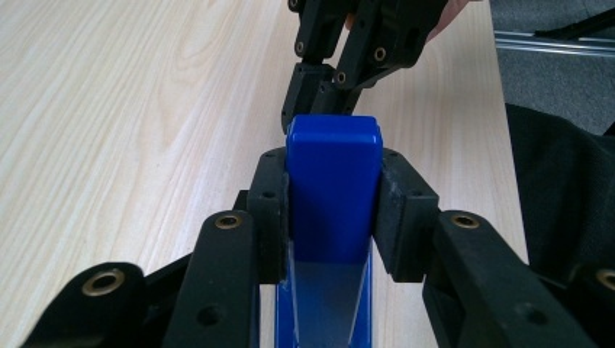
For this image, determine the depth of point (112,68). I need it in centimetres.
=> Maybe 26.8 cm.
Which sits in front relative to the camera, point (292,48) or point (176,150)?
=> Point (176,150) is closest.
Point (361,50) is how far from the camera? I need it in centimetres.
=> Its depth is about 13.1 cm.
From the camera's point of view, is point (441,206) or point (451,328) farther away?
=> Point (441,206), it's more distant.
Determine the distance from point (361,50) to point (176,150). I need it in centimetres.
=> I'd say 15.6 cm.
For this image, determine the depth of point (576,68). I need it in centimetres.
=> Point (576,68) sits about 101.7 cm away.
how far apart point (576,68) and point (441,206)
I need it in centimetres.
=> The distance is about 119.6 cm.
